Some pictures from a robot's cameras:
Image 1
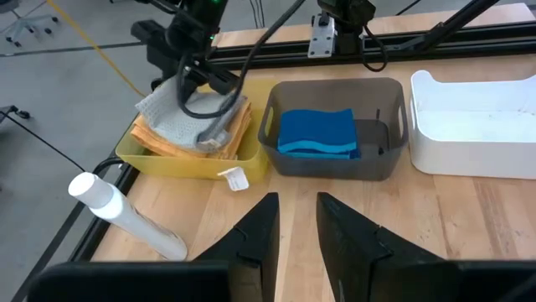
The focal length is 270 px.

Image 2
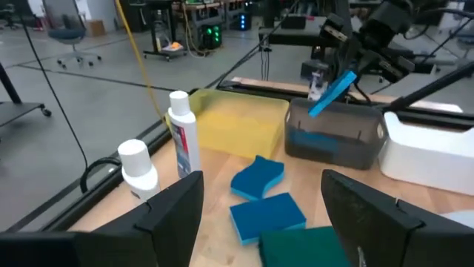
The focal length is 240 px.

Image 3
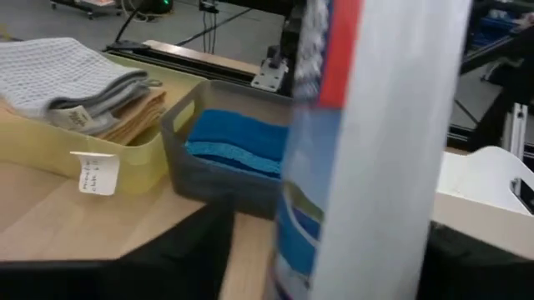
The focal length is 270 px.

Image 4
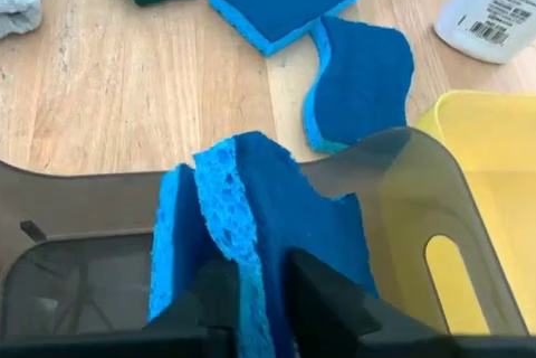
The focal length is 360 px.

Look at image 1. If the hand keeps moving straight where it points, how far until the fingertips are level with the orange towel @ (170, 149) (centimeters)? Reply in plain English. That'd be 32.7 centimeters.
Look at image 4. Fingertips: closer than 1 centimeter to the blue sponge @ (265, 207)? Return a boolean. false
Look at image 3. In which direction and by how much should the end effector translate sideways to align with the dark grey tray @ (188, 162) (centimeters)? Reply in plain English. 8.7 centimeters left, approximately.
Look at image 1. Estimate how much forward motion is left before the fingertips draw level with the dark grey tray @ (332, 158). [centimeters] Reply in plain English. About 24.7 centimeters, forward only.
